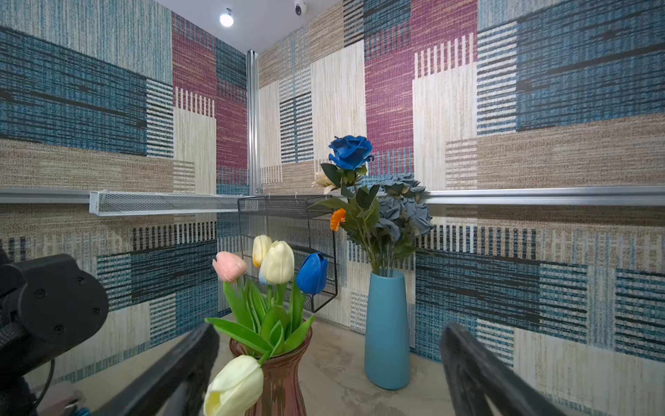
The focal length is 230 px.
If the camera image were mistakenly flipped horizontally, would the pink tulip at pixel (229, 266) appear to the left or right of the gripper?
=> right
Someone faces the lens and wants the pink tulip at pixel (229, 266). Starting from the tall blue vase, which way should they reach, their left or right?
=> right
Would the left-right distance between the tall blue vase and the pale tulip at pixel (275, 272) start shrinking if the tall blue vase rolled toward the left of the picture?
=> yes
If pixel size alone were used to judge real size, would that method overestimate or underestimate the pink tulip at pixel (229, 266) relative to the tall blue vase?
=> overestimate
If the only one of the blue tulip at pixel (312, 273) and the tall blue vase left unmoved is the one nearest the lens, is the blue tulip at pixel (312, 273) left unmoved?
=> yes
